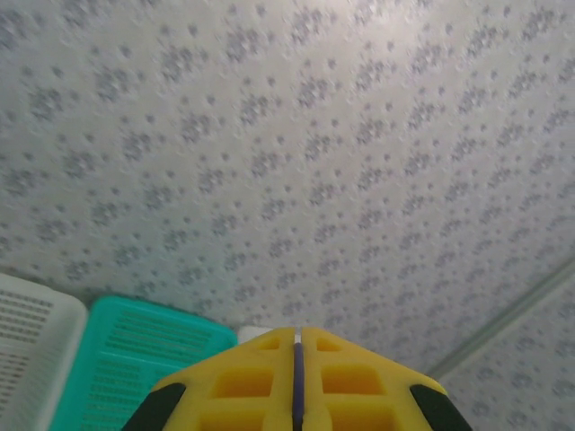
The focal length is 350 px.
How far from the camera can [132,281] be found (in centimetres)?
63.0

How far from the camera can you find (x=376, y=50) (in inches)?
19.27

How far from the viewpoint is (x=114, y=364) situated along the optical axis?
0.61m

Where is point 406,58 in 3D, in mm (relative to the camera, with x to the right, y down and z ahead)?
(165, -226, 503)

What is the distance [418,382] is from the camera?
0.06 meters

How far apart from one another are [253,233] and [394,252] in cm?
29.7

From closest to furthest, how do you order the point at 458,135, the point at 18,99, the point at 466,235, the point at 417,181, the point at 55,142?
the point at 18,99 → the point at 55,142 → the point at 458,135 → the point at 417,181 → the point at 466,235

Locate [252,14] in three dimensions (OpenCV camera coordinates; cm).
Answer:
(-5.0, -25.0, 43.5)

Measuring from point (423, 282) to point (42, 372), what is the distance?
28.23 inches

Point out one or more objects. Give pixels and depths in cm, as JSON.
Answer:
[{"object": "wallpaper", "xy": [270, 162], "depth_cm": 55.2}]

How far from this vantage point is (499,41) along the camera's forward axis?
51.5 centimetres

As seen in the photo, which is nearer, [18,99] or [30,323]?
[18,99]

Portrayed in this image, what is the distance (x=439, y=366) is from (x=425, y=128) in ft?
2.44

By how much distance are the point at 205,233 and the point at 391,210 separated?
1.112ft

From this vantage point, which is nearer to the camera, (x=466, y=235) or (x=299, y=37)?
(x=299, y=37)

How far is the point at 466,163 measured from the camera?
0.63 meters

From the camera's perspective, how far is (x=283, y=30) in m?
0.45

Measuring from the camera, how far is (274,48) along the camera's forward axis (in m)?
0.46
